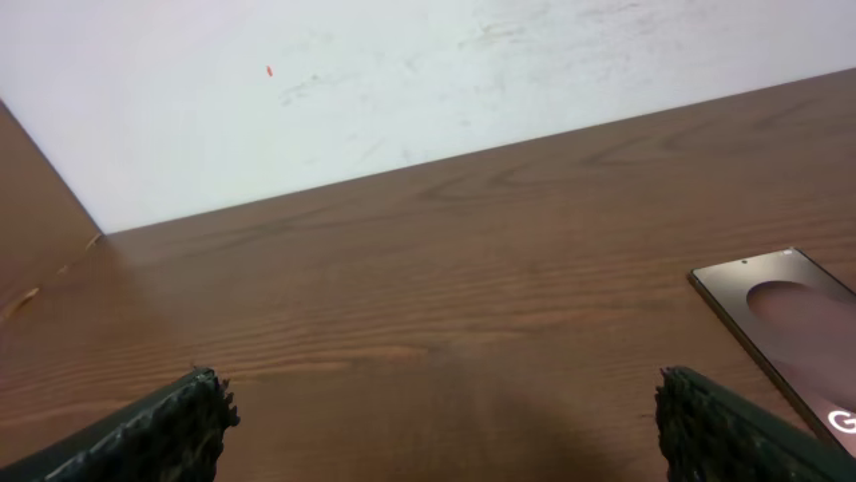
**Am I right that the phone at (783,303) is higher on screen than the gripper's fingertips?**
yes

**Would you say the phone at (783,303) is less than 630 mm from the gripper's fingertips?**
yes

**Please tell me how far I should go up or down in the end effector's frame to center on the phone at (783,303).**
86 mm down

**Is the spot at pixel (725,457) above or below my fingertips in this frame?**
below

